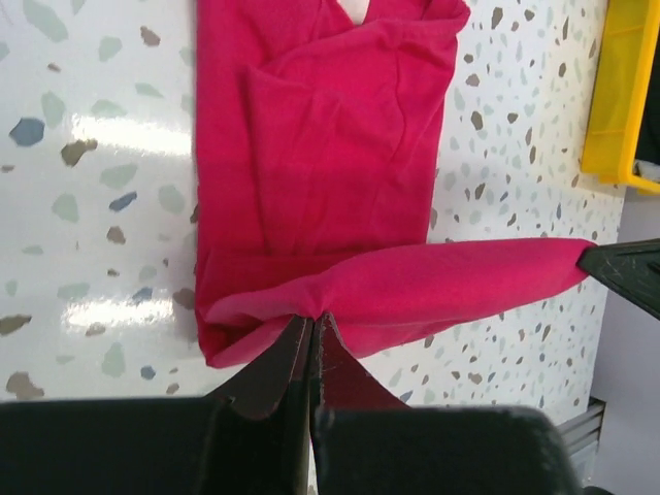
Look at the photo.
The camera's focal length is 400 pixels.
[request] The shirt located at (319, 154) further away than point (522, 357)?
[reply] No
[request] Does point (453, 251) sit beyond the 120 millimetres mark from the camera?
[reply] Yes
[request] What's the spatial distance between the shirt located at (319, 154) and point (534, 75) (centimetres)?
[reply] 30.8 centimetres
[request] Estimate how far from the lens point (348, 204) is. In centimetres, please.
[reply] The depth is 31.1 centimetres.
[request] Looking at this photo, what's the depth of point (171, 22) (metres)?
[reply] Point (171, 22) sits about 0.228 metres away.
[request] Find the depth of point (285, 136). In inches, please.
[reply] Approximately 10.6 inches.
